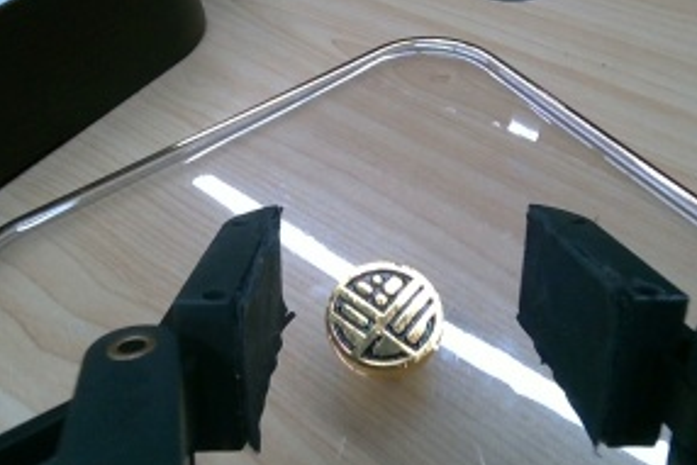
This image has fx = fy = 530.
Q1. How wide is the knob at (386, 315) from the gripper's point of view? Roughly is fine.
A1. 3 centimetres

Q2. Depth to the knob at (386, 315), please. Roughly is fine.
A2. 15 centimetres

